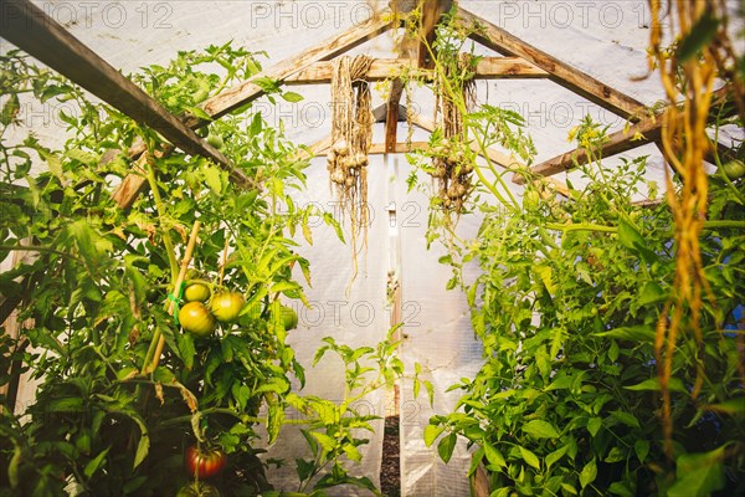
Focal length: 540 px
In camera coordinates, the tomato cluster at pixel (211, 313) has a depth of 1.16 metres.
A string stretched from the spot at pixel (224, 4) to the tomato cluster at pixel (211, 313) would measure 1.13 metres.
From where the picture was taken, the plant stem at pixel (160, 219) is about 1.21 metres away.
